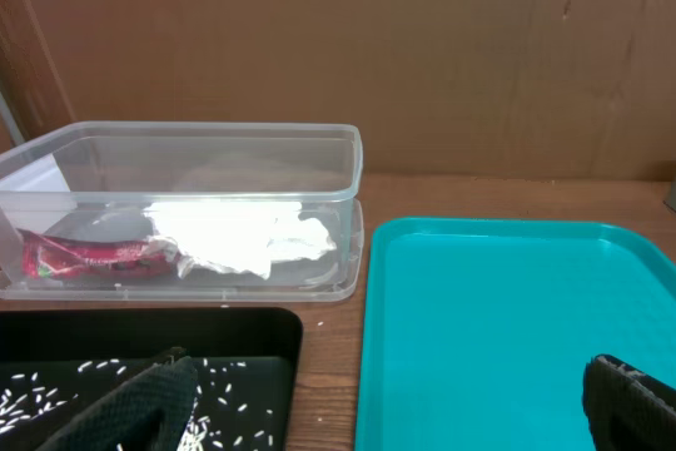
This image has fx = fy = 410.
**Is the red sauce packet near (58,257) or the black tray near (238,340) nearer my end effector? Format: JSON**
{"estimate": "black tray"}

